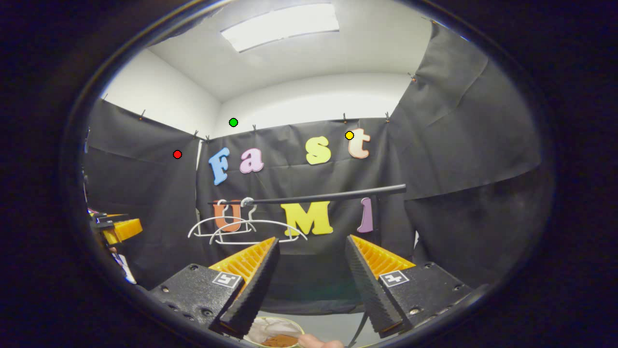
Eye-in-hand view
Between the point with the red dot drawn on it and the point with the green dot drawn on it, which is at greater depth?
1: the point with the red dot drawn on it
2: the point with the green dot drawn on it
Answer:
2: the point with the green dot drawn on it
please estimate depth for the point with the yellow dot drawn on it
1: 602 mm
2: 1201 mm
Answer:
2: 1201 mm
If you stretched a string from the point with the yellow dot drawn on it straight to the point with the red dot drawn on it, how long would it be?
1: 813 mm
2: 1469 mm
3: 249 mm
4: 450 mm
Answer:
2: 1469 mm
